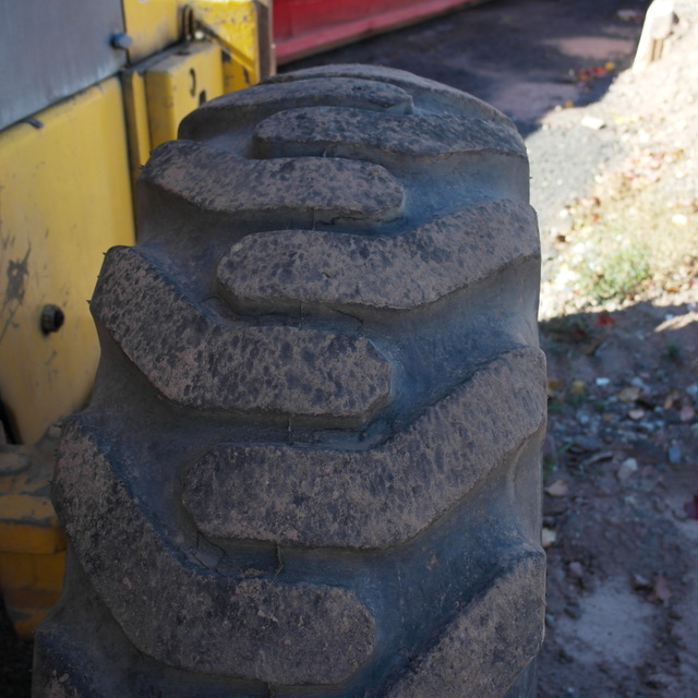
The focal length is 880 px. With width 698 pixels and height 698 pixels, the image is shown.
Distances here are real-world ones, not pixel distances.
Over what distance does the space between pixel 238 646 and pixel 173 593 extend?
0.27 feet

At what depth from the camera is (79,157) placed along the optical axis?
5.02 ft

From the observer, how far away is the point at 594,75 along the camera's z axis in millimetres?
5836

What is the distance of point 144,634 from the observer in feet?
2.90

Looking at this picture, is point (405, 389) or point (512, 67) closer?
point (405, 389)

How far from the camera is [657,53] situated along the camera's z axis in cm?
532

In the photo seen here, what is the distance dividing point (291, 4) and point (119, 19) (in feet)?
16.0

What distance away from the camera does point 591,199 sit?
3.76 meters

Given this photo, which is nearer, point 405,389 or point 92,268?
point 405,389

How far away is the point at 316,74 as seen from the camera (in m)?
1.45

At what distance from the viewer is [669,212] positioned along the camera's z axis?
11.3 feet

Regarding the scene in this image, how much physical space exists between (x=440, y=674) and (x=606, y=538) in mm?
1237

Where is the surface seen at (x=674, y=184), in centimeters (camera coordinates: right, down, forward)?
(136, -69, 370)

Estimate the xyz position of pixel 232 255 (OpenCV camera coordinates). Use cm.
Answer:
(-13, -11, 100)

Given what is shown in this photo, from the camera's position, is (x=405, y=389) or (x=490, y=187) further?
(x=490, y=187)

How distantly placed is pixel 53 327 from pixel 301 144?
23.1 inches

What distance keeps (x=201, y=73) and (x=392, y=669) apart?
1.44m

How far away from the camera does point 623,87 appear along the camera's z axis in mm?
5301

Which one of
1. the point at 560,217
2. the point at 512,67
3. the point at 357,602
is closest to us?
the point at 357,602

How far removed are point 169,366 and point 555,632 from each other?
1.17m

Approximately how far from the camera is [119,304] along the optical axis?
1.05 metres

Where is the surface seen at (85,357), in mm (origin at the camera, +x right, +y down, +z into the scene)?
(-479, 15, 1607)

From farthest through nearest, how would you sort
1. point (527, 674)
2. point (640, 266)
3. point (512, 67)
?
point (512, 67), point (640, 266), point (527, 674)
